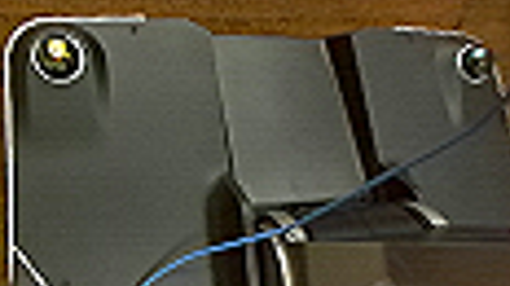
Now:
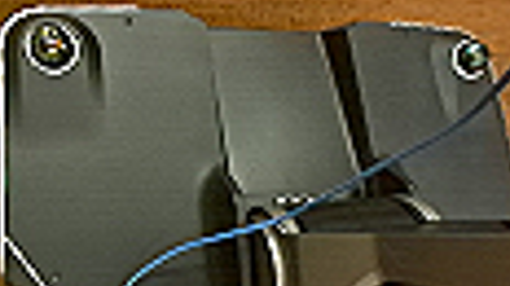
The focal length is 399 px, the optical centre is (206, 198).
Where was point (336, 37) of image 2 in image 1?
[340, 42]
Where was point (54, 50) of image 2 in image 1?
[59, 59]
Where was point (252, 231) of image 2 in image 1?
[260, 239]
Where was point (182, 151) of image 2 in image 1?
[188, 159]
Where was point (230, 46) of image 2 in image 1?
[235, 53]
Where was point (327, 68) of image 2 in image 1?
[331, 73]
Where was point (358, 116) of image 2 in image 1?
[362, 120]
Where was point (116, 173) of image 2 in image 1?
[123, 182]
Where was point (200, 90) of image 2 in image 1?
[205, 98]
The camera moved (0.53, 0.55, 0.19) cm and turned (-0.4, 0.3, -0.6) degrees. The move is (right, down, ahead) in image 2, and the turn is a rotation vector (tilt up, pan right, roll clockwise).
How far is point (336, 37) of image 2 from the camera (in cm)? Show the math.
Match in image 1: (340, 42)
Lens distortion: small
Without the rotation = (340, 42) rotated by (0.4, -0.3, 0.6) degrees = (340, 40)
Disparity in x = 340 - 336 = 4 px, too small to triangulate
Depth by eye: about 55.1 cm
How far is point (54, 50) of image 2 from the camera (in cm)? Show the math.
Match in image 1: (59, 59)
Lens distortion: small
Without the rotation = (59, 59) rotated by (0.4, -0.3, 0.6) degrees = (58, 54)
Disparity in x = 58 - 54 = 4 px, too small to triangulate
Depth by eye: about 41.5 cm
